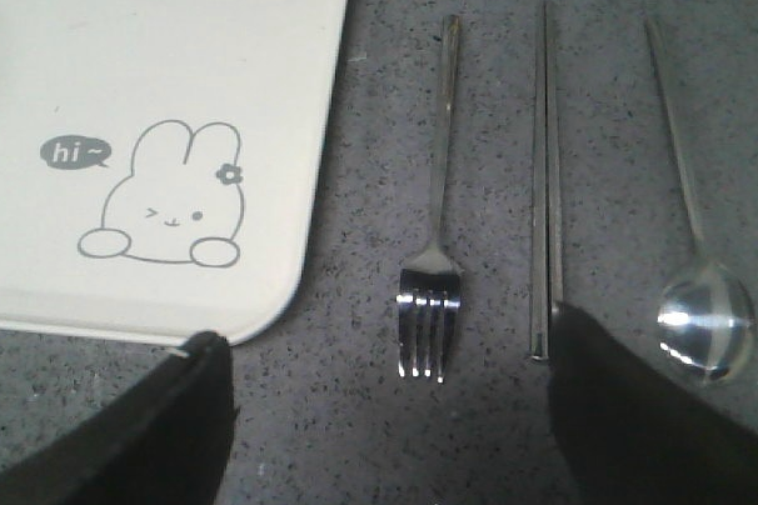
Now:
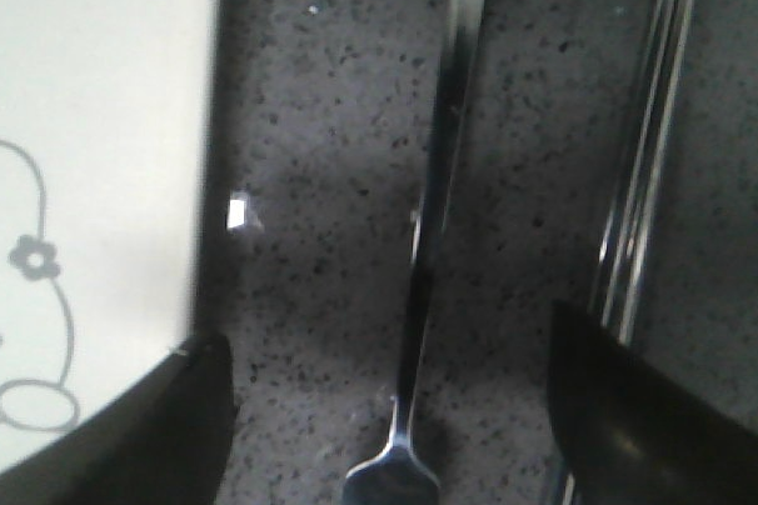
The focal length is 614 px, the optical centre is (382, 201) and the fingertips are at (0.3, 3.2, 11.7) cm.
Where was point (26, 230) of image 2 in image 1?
[227, 161]
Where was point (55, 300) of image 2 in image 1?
[237, 194]
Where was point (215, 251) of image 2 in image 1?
[326, 170]
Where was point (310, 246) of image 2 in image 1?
[377, 170]
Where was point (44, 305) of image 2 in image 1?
[230, 197]
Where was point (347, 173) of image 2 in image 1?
[395, 136]
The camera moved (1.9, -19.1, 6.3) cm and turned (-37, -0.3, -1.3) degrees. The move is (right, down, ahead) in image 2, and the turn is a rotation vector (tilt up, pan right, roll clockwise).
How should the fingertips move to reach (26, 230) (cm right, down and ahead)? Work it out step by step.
In image 1: (227, 161)
Lens distortion: small
With the camera's turn undone = (227, 161) rotated by (37, 0.3, 1.3) degrees = (189, -333)
Disparity in y = -333 - 230 = -563 px
Pixels from centre = -333 - 201 = -534 px
Depth = (focal length * move down - pixels from centre * move ahead) / disparity = (614 * (-19.1) - (-534) * 6.3) / (-563) = (-11727.4 - (-3364.2)) / (-563) = -8363.2 / (-563) = 14.9 cm
Right of the camera = (x - centre x) * depth / focal length = (26 - 382) * 14.9 / 614 = -8.6 cm
Down from the camera = (y - centre y) * depth / focal length = (230 - 201) * 14.9 / 614 = 0.7 cm
From the fingertips = (right, down, depth) - fingertips = (-8.6, 0.7, 14.9) - (0.3, 3.2, 11.7) = (-8.9, -2.5, 3.2) cm
Is that point where the fingertips would close? no
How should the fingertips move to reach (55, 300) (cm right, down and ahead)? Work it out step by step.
In image 1: (237, 194)
Lens distortion: small
With the camera's turn undone = (237, 194) rotated by (37, 0.3, 1.3) degrees = (208, -277)
Disparity in y = -277 - 300 = -577 px
Pixels from centre = -277 - 201 = -478 px
Depth = (focal length * move down - pixels from centre * move ahead) / disparity = (614 * (-19.1) - (-478) * 6.3) / (-577) = (-11727.4 - (-3011.4)) / (-577) = -8716 / (-577) = 15.1 cm
Right of the camera = (x - centre x) * depth / focal length = (55 - 382) * 15.1 / 614 = -8.0 cm
Down from the camera = (y - centre y) * depth / focal length = (300 - 201) * 15.1 / 614 = 2.4 cm
From the fingertips = (right, down, depth) - fingertips = (-8.0, 2.4, 15.1) - (0.3, 3.2, 11.7) = (-8.3, -0.8, 3.4) cm
Is that point where the fingertips would close? no
